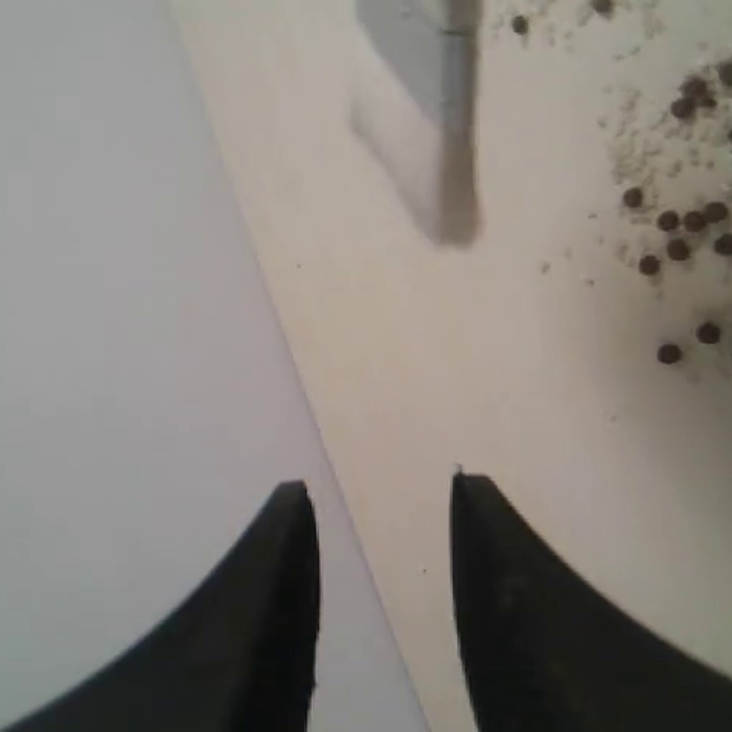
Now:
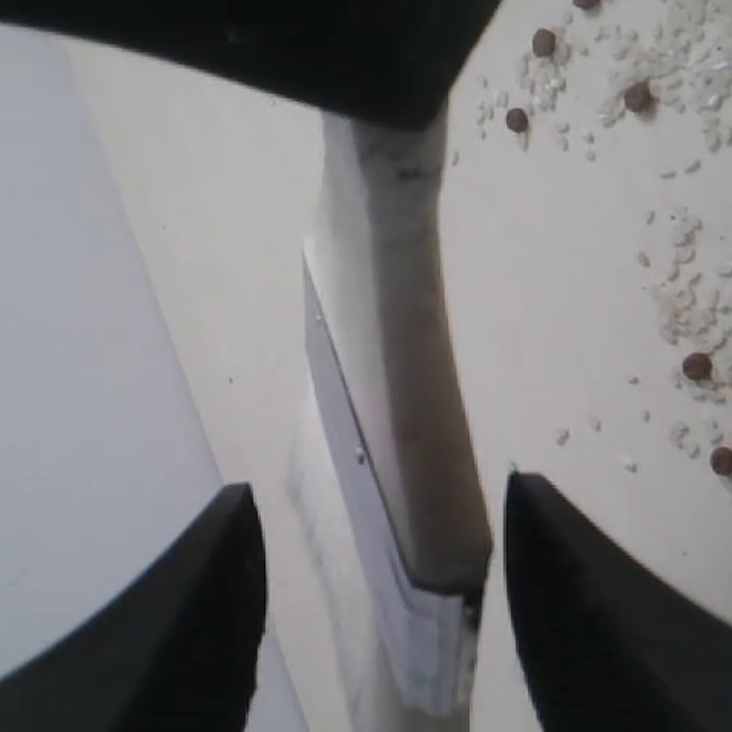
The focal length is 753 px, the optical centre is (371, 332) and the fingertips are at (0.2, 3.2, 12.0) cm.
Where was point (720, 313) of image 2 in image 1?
[649, 156]
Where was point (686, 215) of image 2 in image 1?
[630, 87]
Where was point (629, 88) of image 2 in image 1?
out of view
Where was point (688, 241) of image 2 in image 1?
[630, 107]
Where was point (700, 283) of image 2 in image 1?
[637, 135]
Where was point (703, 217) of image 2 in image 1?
[640, 87]
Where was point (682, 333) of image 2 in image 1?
[624, 174]
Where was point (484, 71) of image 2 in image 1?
out of view
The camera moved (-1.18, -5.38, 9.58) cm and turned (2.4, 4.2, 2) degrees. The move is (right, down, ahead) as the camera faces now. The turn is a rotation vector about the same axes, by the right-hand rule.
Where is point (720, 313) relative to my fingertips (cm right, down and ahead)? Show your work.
Match in image 1: (649, 156)
Lens distortion: small
With the camera's turn undone = (649, 156) rotated by (-2.4, -4.2, -2) degrees = (580, 184)
Parallax in x = 580 - 720 = -140 px
Pixels from centre = 580 - 371 = 209 px
Depth = (focal length * move right - pixels from centre * move ahead) / parallax = (753 * (-1.18) - 209 * 9.58) / (-140) = (-888.54 - 2002.22) / (-140) = -2890.76 / (-140) = 20.6 cm
Right of the camera = (x - centre x) * depth / focal length = (720 - 371) * 20.6 / 753 = 9.5 cm
Down from the camera = (y - centre y) * depth / focal length = (313 - 332) * 20.6 / 753 = -0.5 cm
From the fingertips = (right, down, depth) - fingertips = (9.5, -0.5, 20.6) - (0.2, 3.2, 12.0) = (9.3, -3.7, 8.6) cm
Is that point where the fingertips would close? no
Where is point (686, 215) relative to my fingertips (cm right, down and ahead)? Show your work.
Match in image 1: (630, 87)
Lens distortion: small
With the camera's turn undone = (630, 87) rotated by (-2.4, -4.2, -2) degrees = (559, 119)
Parallax in x = 559 - 686 = -127 px
Pixels from centre = 559 - 371 = 188 px
Depth = (focal length * move right - pixels from centre * move ahead) / parallax = (753 * (-1.18) - 188 * 9.58) / (-127) = (-888.54 - 1801.04) / (-127) = -2689.58 / (-127) = 21.2 cm
Right of the camera = (x - centre x) * depth / focal length = (686 - 371) * 21.2 / 753 = 8.9 cm
Down from the camera = (y - centre y) * depth / focal length = (215 - 332) * 21.2 / 753 = -3.3 cm
From the fingertips = (right, down, depth) - fingertips = (8.9, -3.3, 21.2) - (0.2, 3.2, 12.0) = (8.7, -6.5, 9.2) cm
Is that point where the fingertips would close? no
